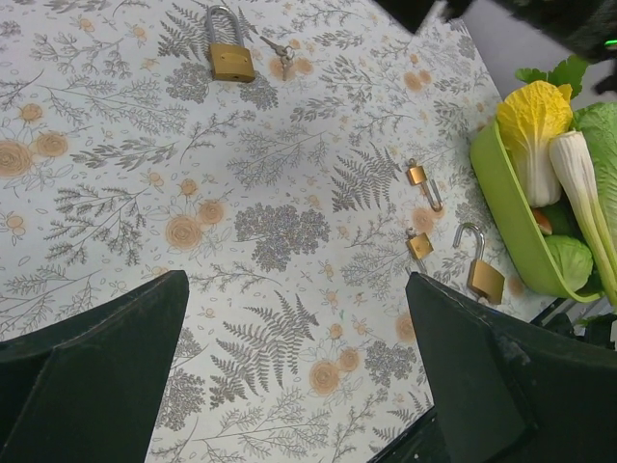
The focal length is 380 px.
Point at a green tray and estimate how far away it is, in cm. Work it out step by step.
Pixel: (513, 216)
Edges: (472, 142), (568, 296)
Size in the image = √((568 - 472)² + (296 - 142)²) = 181 px
Physical size ≈ 29.8 cm
Depth = focal length × physical size / size in the image = 380 × 29.8 / 181 = 62.6 cm
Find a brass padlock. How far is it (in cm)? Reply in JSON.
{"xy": [232, 63], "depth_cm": 49.5}
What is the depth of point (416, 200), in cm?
60.0
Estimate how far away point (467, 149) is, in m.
0.692
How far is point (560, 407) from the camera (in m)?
0.062
